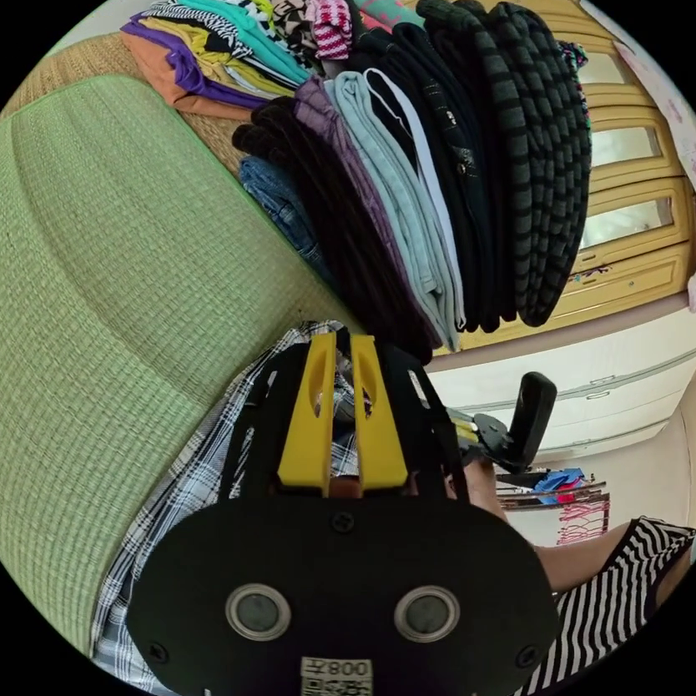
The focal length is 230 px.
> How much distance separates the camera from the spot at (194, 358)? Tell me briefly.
161 millimeters, roughly.
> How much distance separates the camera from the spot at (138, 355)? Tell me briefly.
128 millimeters, roughly.
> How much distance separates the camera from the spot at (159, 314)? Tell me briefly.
144 millimeters, roughly.
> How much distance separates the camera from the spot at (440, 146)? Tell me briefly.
161 millimeters, roughly.
